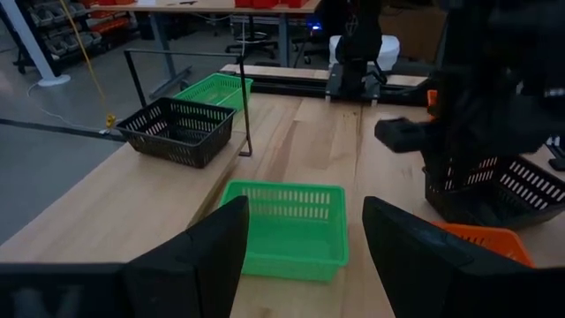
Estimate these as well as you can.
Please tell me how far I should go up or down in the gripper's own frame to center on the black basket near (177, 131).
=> The gripper's vertical error to the black basket near (177, 131), expressed in its own frame, is 66 mm down.
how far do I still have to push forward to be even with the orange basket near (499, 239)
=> Looks like 163 mm.
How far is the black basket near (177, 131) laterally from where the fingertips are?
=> 200 mm to the left to line up with the black basket near (177, 131).
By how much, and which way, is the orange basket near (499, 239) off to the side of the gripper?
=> Should be 222 mm to the right.
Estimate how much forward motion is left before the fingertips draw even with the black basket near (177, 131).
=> 395 mm.
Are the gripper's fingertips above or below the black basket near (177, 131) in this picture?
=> In the picture, the gripper's fingertips are below the black basket near (177, 131).
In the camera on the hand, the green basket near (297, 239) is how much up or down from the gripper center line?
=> Around 167 mm down, I think.
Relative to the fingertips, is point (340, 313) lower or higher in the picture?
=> In the picture, point (340, 313) appears lower than the fingertips.
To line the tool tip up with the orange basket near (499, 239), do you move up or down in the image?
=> That's a move down.
